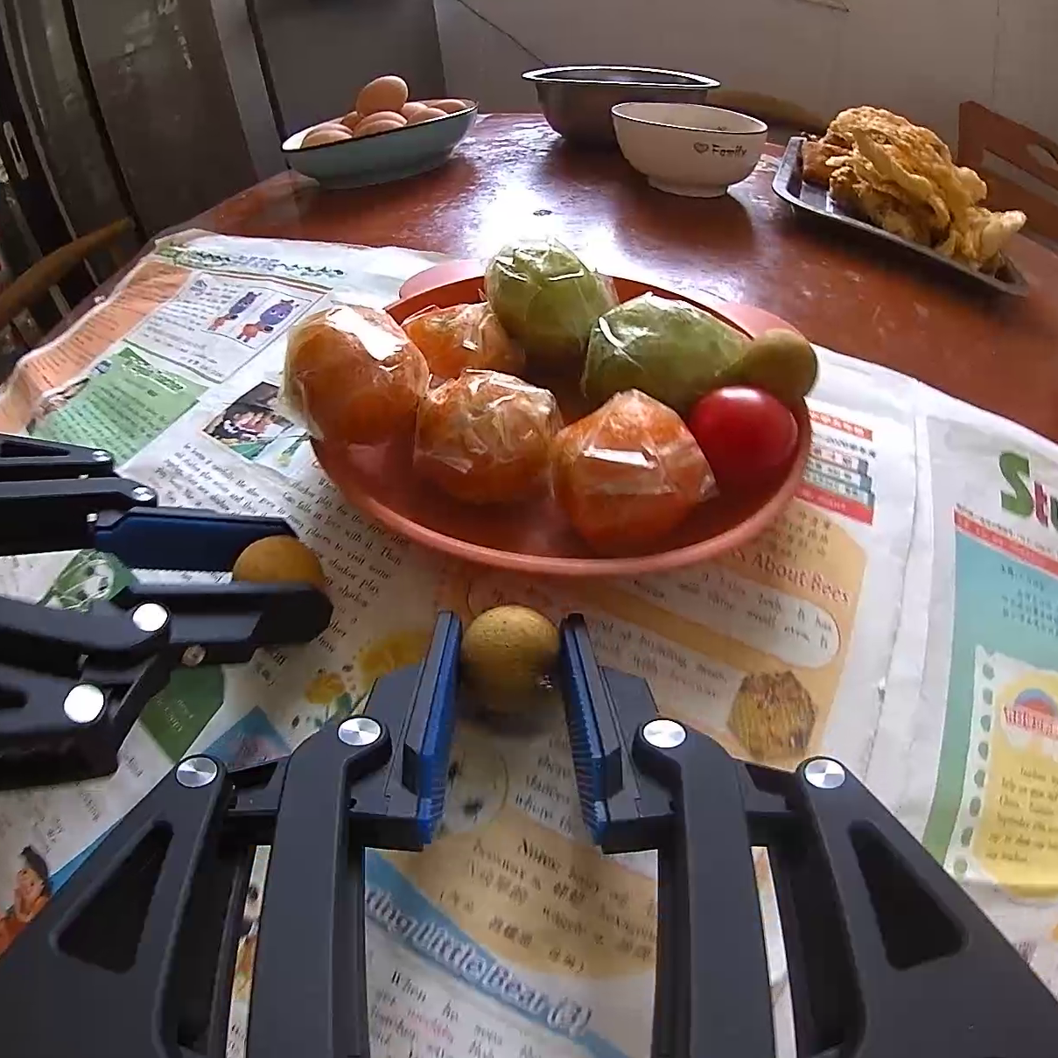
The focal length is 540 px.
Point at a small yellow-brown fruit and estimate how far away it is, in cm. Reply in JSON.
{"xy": [507, 646], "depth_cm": 11.0}
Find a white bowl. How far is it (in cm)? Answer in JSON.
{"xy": [688, 148], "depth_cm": 27.8}
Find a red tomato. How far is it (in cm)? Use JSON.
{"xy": [746, 432], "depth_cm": 12.9}
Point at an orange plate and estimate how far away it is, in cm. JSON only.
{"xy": [532, 535], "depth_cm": 15.0}
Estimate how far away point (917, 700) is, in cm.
10.7
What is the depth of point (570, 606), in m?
0.140
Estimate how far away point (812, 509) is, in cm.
14.9
